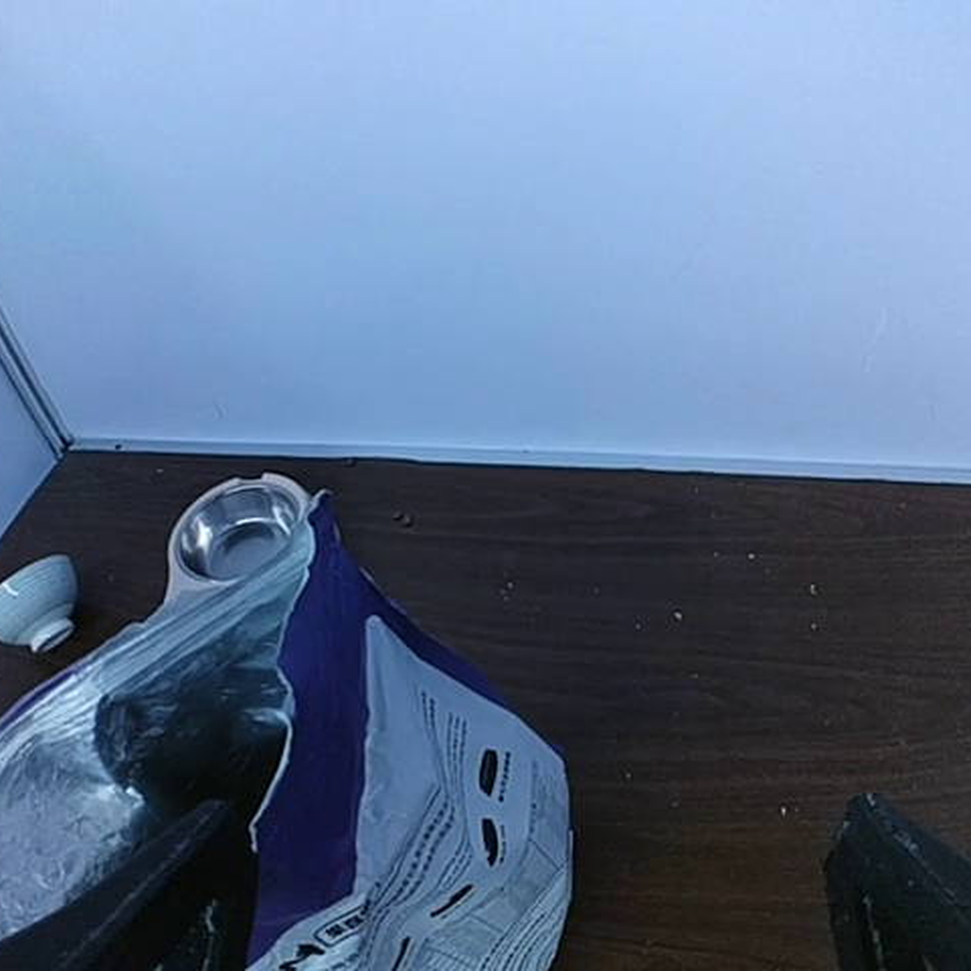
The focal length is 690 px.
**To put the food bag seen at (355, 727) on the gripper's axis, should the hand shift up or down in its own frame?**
Down

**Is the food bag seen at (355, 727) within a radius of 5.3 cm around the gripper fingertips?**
No

